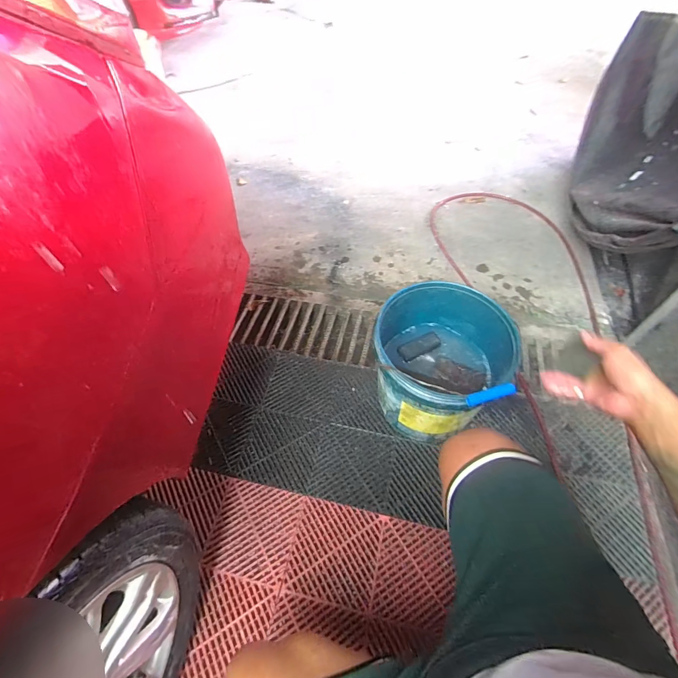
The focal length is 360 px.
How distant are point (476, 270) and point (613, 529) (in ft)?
2.863

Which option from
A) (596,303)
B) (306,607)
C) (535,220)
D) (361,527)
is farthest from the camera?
(535,220)

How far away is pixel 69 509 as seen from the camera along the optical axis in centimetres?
35.1

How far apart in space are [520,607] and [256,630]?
58.4 centimetres

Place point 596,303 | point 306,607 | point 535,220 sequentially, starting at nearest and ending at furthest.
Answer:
point 306,607 → point 596,303 → point 535,220

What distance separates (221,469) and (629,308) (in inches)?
56.49

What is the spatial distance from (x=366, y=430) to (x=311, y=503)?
0.242 m

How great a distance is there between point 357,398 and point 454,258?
2.275ft

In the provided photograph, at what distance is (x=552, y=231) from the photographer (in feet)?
4.688

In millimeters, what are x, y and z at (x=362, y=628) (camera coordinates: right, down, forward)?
(50, 623, 782)

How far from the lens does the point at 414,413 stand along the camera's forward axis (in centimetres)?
85.3

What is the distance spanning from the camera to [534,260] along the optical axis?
1414mm

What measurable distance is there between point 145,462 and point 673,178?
4.541ft

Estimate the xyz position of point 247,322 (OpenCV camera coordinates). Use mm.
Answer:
(-322, -57, 1279)

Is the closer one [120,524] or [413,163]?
[120,524]

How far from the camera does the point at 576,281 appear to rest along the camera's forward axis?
1329 mm

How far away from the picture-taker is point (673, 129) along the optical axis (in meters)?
1.152

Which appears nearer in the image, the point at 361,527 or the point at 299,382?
the point at 361,527

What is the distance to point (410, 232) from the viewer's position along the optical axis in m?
1.479

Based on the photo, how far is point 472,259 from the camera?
4.631 ft

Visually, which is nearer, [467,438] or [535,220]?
[467,438]

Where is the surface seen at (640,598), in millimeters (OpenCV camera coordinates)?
(667, 575, 806)

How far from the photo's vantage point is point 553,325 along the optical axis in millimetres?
1226
